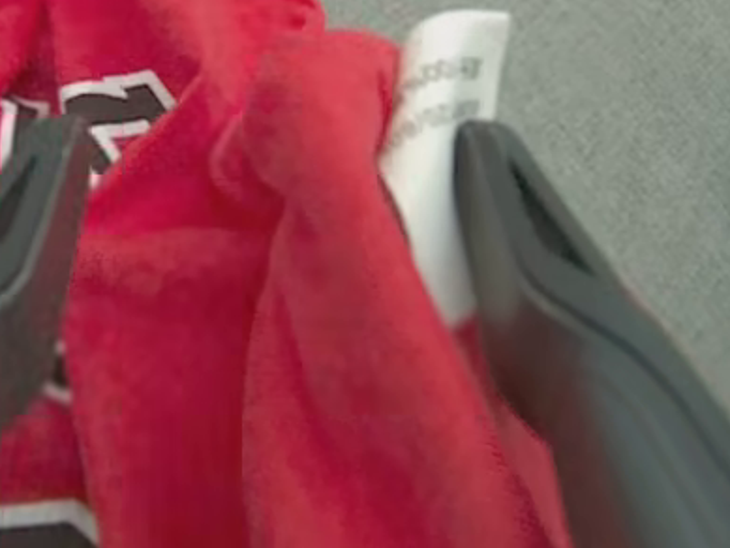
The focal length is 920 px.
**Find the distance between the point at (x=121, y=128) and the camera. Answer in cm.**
14.6 cm

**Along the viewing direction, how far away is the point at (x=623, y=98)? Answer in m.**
0.247 m

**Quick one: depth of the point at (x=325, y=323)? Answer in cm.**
9.4 cm

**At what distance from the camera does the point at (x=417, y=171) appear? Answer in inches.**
3.9 in

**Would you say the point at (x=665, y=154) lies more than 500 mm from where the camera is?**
nope

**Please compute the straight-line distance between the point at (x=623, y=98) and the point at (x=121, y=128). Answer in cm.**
15.0 cm

